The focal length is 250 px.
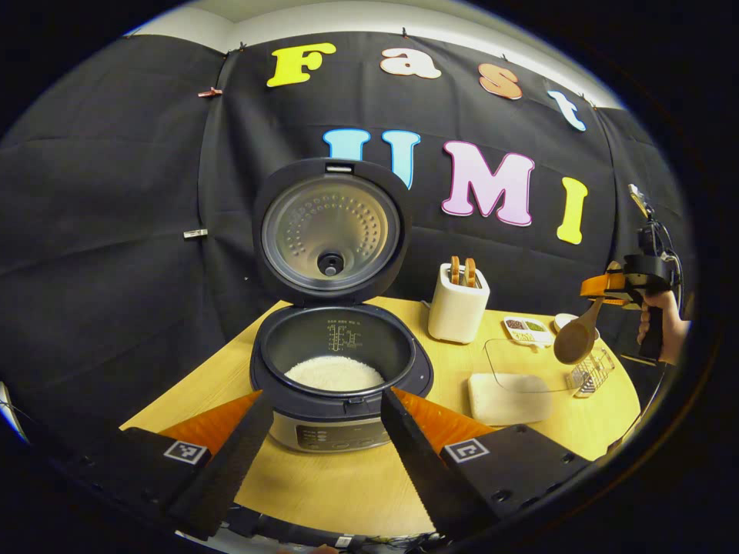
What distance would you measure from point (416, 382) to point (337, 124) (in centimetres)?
88.6

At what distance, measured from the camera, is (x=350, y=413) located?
202mm

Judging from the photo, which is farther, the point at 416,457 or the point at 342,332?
the point at 342,332

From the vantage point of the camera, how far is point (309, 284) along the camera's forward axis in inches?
15.12

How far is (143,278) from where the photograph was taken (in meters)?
0.53

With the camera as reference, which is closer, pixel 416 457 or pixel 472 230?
pixel 416 457

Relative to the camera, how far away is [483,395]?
35.8cm

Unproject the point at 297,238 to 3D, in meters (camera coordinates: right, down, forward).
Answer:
(-0.105, -0.065, 0.349)

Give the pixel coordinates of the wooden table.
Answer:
[326, 485]

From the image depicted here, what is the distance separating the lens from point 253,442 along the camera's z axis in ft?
0.29

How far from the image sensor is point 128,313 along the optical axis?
0.47m

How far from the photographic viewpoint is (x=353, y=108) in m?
0.68

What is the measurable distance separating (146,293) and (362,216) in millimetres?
736

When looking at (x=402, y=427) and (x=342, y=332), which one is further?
(x=342, y=332)

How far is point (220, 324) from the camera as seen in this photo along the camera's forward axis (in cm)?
86.0

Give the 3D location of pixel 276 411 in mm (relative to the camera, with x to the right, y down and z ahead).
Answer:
(-86, 152, 197)

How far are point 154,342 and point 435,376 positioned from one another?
2.827ft

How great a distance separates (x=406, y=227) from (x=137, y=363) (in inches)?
35.40
